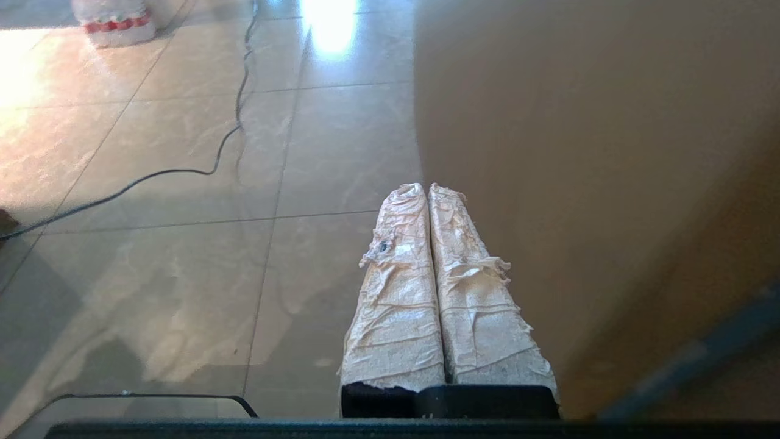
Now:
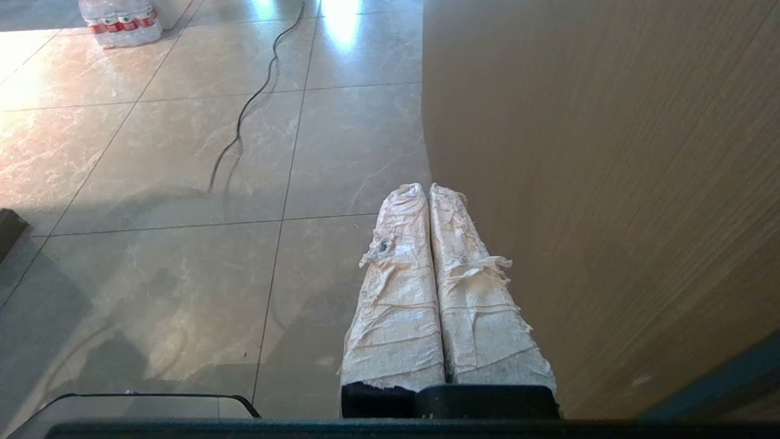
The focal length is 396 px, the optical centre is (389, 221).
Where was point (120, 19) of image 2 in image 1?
[113, 19]
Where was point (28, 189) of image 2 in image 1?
[19, 188]
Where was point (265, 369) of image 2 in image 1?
[255, 366]
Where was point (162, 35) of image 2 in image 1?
[155, 34]
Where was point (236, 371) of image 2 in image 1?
[227, 367]
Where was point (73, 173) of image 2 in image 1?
[65, 172]
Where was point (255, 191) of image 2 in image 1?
[247, 190]
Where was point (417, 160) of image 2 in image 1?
[409, 159]
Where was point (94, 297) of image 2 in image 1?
[85, 295]
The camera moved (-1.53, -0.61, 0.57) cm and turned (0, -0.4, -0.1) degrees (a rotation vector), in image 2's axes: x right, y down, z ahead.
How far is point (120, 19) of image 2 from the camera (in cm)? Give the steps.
Match in image 1: (113, 19)
Lens distortion: small
Corrected for the turn = (113, 19) rotated by (0, 0.4, 0.1) degrees = (117, 19)
Shift in x = 117 - 120 = -3 px, too small to triangulate
Depth ≈ 162.6 cm
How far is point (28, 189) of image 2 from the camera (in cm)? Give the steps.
Match in image 1: (19, 188)
Lens distortion: small
Corrected for the turn = (19, 188) rotated by (0, 0.4, 0.1) degrees = (24, 188)
Shift in x = 24 - 28 = -4 px, too small to triangulate
Depth ≈ 113.1 cm
